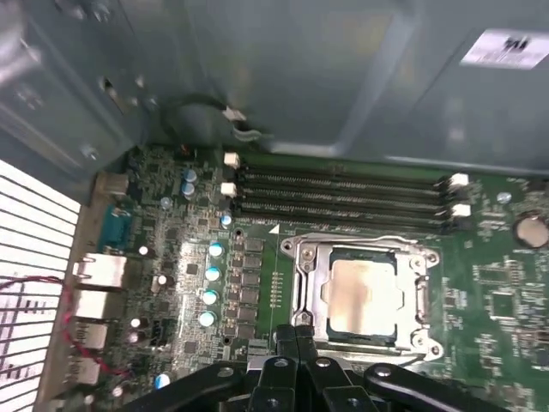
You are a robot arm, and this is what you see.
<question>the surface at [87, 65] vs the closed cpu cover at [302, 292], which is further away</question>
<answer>the closed cpu cover at [302, 292]</answer>
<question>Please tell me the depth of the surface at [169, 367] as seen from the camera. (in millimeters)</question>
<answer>199 millimeters</answer>
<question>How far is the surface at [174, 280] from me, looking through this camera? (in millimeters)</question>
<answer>212 millimeters</answer>
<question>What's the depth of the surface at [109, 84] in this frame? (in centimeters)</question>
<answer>14.9 centimeters</answer>
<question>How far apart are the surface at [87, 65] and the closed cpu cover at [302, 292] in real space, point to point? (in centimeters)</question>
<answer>15.9 centimeters</answer>
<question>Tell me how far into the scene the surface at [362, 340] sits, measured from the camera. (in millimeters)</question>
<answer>204 millimeters</answer>
